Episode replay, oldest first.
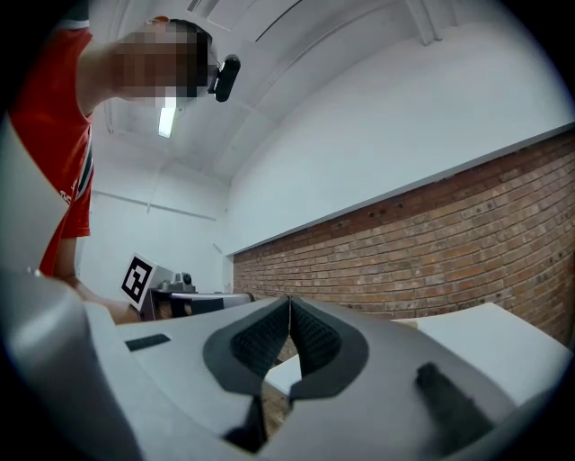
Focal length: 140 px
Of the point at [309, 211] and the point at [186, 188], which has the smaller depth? The point at [309, 211].
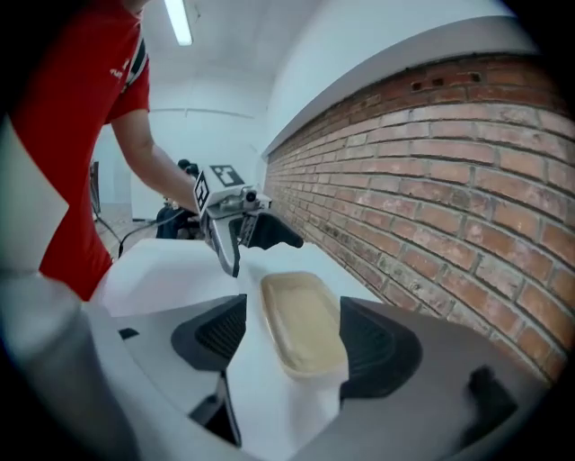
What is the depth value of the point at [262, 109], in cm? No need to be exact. 202 cm.
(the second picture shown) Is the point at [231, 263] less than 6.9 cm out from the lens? Nope.
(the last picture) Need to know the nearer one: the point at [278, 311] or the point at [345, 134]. The point at [278, 311].
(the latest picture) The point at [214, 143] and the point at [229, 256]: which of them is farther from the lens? The point at [214, 143].
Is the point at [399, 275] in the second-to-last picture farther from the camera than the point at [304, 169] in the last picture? Nope.
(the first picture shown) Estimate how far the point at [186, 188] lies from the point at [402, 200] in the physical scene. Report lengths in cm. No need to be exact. 322 cm.
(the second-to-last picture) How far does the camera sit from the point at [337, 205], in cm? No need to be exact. 91 cm.
